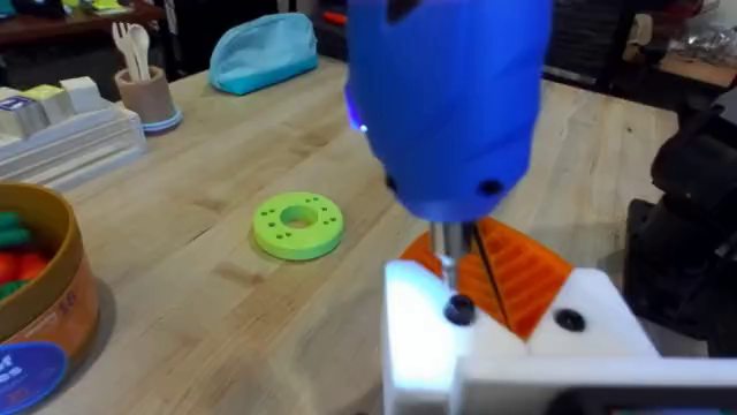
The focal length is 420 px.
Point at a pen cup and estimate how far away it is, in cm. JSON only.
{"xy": [147, 97], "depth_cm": 52.9}
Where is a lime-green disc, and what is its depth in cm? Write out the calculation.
Pixel: (297, 223)
Opposite edges: (253, 226), (342, 226)
Span in pixels = 342 − 253 = 89 px
Actual span ≈ 8.5 cm
Depth = focal length × actual span / span in pixels = 420 × 8.5 / 89 = 40.1 cm
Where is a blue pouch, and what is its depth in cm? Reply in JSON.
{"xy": [266, 52], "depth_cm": 69.4}
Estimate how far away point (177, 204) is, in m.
0.45
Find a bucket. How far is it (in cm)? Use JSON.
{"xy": [46, 289], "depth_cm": 23.8}
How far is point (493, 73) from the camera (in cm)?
8.6
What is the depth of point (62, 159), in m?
0.46
